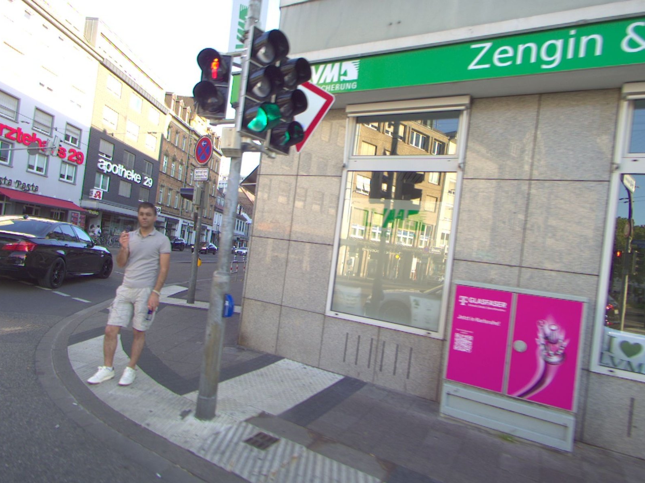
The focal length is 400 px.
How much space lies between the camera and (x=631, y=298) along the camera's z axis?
10549 millimetres

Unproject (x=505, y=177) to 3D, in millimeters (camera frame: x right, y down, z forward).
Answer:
(1923, -647, 4256)

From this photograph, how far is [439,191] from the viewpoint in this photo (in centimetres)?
864

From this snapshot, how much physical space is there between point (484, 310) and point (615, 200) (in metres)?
1.56

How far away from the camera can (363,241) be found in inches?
200

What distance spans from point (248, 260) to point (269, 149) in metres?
2.59

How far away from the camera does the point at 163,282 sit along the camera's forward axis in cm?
390

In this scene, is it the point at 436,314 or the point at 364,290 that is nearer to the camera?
the point at 436,314

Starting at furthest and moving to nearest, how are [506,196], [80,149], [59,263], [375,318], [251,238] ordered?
1. [80,149]
2. [59,263]
3. [251,238]
4. [375,318]
5. [506,196]

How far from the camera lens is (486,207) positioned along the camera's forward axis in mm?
4331

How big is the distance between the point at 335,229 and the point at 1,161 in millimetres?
33927

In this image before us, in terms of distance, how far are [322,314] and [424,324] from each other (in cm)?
129

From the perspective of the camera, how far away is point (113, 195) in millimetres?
39915

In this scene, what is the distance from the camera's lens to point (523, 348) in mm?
3698

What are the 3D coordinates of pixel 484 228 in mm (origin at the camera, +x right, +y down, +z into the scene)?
(1725, -133, 4301)

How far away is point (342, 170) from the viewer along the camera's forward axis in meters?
5.15

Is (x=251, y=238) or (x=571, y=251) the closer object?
(x=571, y=251)

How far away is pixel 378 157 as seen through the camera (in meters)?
4.95

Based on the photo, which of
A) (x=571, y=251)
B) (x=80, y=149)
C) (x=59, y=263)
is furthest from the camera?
(x=80, y=149)

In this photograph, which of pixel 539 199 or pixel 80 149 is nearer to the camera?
pixel 539 199

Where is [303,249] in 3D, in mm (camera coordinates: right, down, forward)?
(-257, 105, 5316)

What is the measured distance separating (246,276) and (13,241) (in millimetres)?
5072

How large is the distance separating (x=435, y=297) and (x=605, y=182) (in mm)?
1923
